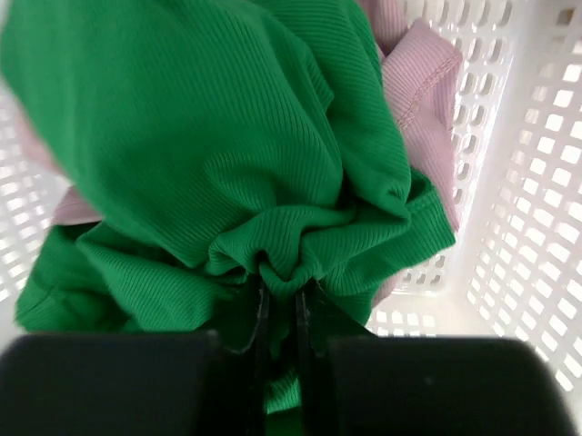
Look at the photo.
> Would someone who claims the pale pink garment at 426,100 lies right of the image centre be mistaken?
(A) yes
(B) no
(B) no
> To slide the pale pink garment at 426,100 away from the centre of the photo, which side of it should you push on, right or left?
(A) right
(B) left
(B) left
